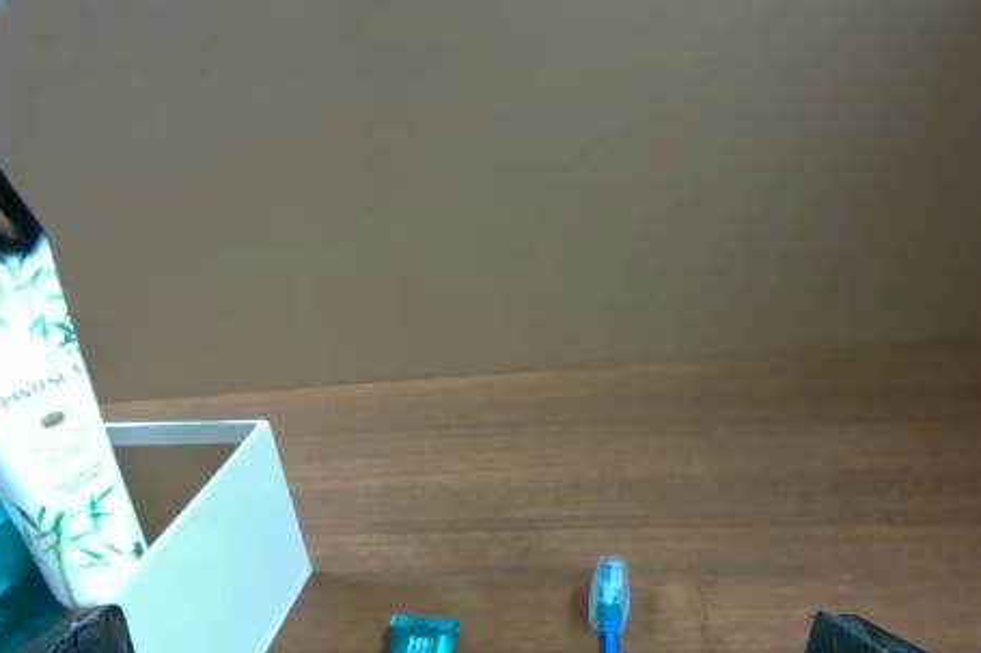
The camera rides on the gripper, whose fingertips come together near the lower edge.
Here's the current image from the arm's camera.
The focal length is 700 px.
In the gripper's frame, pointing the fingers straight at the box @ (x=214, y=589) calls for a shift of 12.2 centimetres left and 13.9 centimetres down.
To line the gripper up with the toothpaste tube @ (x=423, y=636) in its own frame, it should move 3.2 centimetres left and 17.8 centimetres down.
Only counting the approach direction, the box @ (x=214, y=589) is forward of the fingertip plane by 17.1 centimetres.
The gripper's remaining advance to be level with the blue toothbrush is 20.4 centimetres.
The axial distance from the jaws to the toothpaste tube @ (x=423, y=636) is 18.3 centimetres.
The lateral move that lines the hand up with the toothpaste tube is 3.2 centimetres left.
